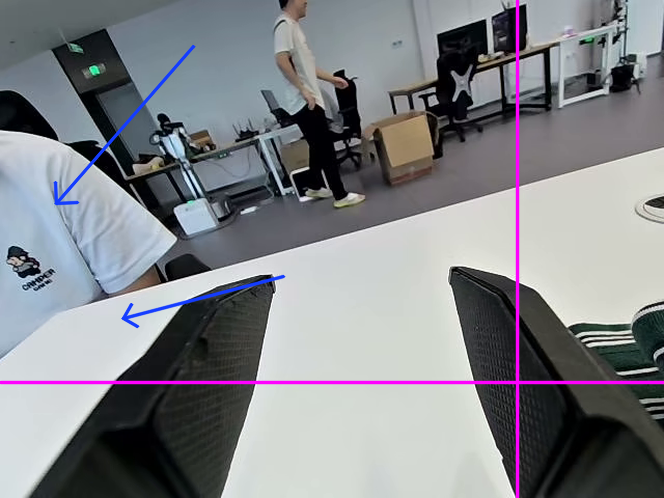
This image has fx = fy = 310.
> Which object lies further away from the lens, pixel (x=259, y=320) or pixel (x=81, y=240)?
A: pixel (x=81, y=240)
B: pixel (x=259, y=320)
A
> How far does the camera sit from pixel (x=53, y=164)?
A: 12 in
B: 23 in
B
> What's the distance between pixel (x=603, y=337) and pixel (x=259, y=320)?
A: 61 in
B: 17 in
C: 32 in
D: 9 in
D
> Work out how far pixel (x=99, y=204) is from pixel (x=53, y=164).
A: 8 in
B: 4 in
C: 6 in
B
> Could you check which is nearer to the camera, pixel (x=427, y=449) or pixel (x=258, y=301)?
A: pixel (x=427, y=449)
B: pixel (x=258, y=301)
B
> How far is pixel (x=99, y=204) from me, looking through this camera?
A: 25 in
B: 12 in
A
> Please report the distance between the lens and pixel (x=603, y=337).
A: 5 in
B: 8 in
B
